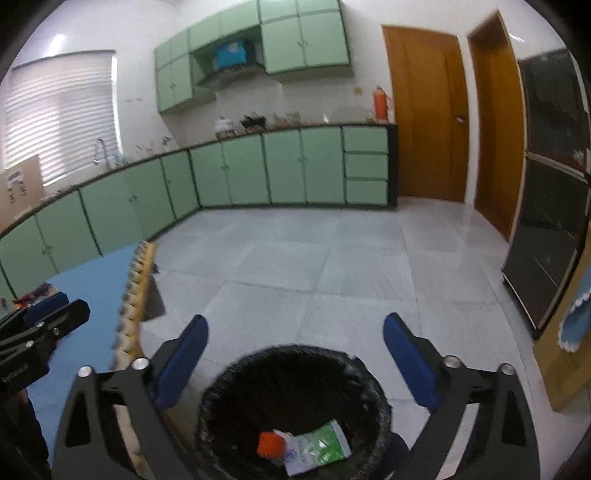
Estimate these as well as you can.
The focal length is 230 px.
Point to the black-lined bin, then give the depth in m. It may not be in the frame, in which case answer 'skip'. 221,391, 0.37 m
Can you tell if the spot at pixel 267,258 is closer to the camera than the spot at pixel 244,132? yep
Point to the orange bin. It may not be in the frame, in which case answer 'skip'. skip
